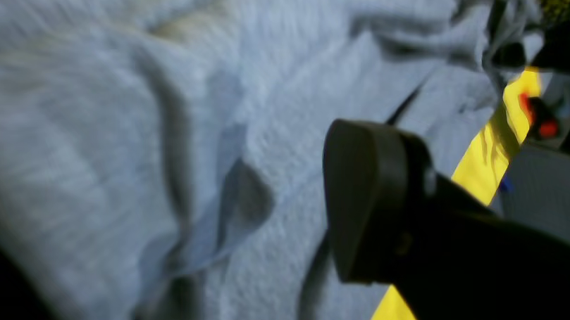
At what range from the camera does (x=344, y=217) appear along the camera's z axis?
0.091 metres

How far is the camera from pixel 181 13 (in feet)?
0.517

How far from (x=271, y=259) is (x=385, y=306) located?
0.372 ft

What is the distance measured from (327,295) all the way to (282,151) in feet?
0.248

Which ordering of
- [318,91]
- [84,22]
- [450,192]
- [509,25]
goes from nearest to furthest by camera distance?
[450,192] → [84,22] → [318,91] → [509,25]

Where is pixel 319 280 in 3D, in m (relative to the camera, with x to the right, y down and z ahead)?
(0.016, 0.059, 0.190)

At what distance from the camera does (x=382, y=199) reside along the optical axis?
7.8 centimetres

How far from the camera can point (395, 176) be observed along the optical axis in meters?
0.078

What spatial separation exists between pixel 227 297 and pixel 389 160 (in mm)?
93

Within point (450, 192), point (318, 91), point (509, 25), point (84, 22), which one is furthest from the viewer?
point (509, 25)

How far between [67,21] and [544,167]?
1747 mm

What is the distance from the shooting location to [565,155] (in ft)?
4.933

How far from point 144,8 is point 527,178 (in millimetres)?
1728

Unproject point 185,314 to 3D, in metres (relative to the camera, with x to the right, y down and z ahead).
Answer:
(-0.029, 0.045, 0.108)

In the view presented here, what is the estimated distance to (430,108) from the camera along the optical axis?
0.288 m

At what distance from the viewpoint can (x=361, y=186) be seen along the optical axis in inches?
3.30

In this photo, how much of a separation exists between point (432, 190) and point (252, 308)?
0.329 ft

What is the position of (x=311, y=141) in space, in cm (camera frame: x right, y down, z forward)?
(1.1, -0.8, 18.3)

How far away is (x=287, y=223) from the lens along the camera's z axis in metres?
0.184

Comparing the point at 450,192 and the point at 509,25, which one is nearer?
the point at 450,192

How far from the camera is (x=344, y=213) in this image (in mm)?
91

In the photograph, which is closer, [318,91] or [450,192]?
[450,192]
